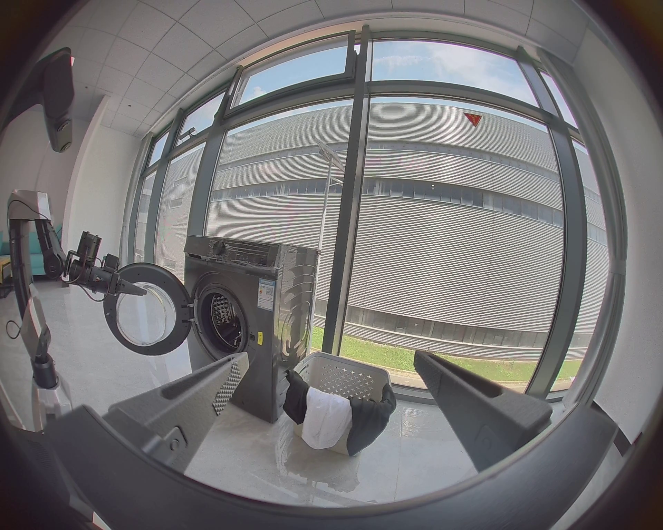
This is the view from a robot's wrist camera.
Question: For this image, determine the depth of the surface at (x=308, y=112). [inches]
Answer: approximately 48 in

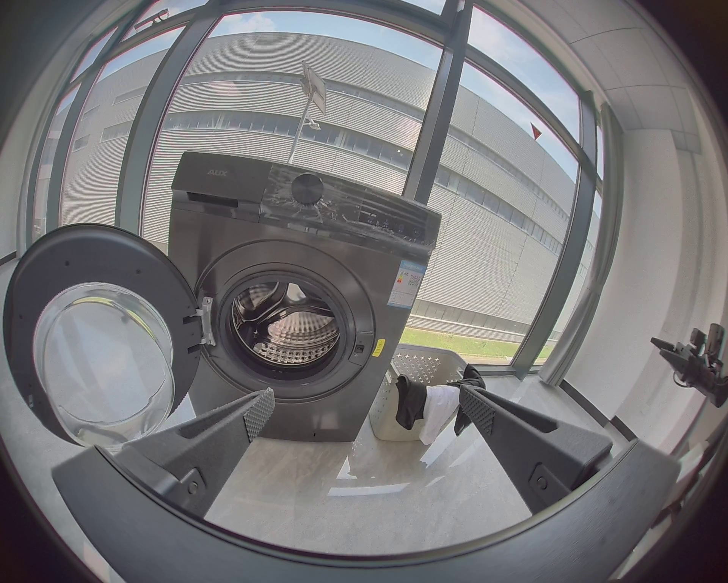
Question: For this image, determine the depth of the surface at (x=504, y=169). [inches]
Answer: approximately 37 in

